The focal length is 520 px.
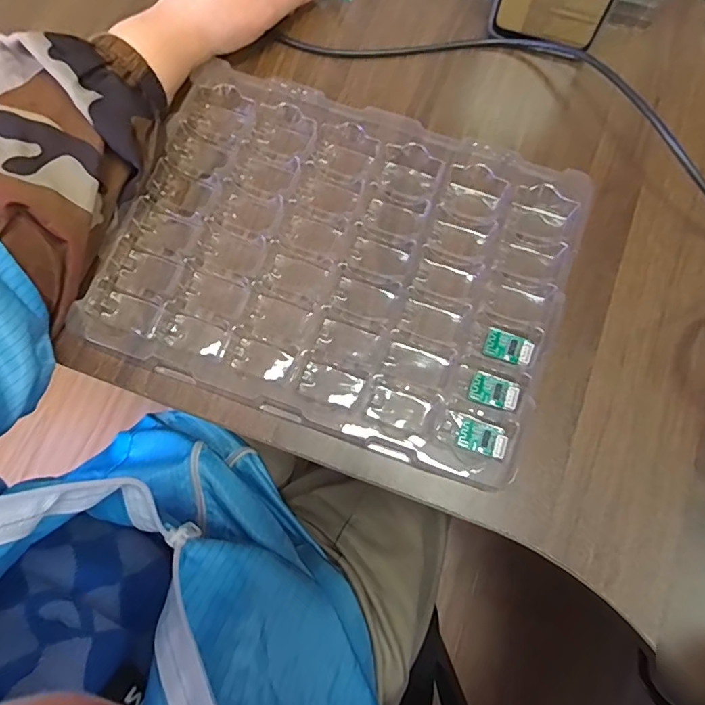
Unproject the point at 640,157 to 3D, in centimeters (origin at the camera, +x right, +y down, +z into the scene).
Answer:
(19.8, -13.4, 35.6)

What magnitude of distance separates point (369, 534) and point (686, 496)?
27.8cm

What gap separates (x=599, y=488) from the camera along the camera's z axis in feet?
1.01

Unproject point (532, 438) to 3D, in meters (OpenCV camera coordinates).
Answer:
(0.110, 0.053, 0.316)

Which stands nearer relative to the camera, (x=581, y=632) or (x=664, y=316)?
(x=664, y=316)

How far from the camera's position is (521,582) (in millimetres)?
977

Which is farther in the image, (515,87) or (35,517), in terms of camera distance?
(515,87)

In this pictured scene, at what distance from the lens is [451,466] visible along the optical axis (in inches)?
12.18

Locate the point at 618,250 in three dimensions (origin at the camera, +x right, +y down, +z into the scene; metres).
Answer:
(0.176, -0.068, 0.343)

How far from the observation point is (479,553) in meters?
0.99

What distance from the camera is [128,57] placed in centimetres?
32.0

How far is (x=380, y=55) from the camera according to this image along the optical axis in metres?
0.38

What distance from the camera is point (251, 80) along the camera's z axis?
14.02 inches

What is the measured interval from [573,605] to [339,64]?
1.07 m

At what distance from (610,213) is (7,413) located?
1.272ft

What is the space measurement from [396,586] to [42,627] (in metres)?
0.34

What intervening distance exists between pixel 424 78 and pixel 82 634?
391 millimetres

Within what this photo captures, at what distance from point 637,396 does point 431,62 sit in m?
0.27

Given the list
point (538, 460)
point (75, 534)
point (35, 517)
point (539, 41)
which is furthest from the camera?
point (539, 41)

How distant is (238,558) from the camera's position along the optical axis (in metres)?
0.30

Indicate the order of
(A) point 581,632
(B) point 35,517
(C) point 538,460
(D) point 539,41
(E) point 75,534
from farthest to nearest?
(A) point 581,632 > (D) point 539,41 > (C) point 538,460 > (E) point 75,534 > (B) point 35,517

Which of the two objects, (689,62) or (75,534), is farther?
(689,62)

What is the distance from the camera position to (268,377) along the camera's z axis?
322mm
